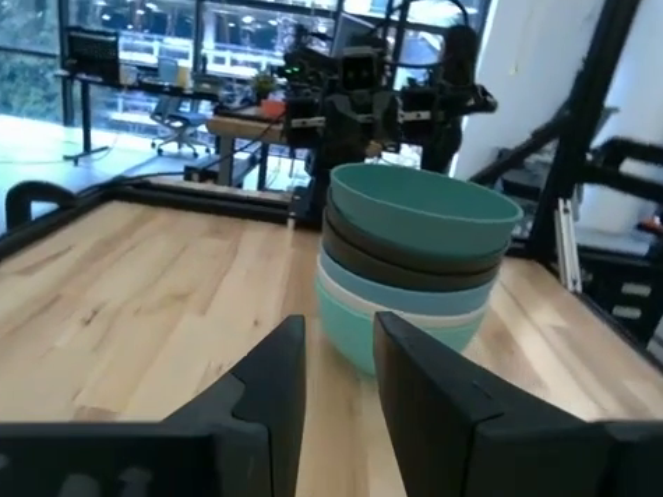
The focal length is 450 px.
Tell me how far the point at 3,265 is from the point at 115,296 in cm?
14.3

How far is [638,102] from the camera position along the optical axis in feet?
13.852

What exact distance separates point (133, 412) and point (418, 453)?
0.293 meters

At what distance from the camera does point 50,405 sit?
302mm

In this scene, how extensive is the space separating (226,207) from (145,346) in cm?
40.0

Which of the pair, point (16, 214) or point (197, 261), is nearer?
point (197, 261)

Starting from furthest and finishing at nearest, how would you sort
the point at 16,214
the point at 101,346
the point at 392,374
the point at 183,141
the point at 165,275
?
the point at 183,141 > the point at 16,214 > the point at 165,275 > the point at 101,346 > the point at 392,374

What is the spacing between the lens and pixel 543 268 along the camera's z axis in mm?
756

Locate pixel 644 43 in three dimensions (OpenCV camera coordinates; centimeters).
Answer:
(264.3, -173.8, 405.2)

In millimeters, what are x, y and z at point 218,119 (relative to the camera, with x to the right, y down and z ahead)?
(-505, -572, 1976)

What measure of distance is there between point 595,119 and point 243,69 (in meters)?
4.133

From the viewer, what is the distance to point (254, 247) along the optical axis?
2.109 feet

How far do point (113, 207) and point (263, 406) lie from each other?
737 millimetres

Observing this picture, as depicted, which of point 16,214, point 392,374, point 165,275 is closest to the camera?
point 392,374

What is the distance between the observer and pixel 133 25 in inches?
164.14

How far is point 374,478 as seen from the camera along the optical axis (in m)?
0.298

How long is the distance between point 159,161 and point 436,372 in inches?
189.88

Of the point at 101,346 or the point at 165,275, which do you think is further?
the point at 165,275

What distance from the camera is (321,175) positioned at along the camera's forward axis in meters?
0.720

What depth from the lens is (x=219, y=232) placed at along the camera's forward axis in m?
0.675

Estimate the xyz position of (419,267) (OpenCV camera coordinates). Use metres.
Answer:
(0.060, 0.013, 0.319)

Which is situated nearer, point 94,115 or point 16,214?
point 16,214

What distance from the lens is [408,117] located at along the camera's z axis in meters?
0.578
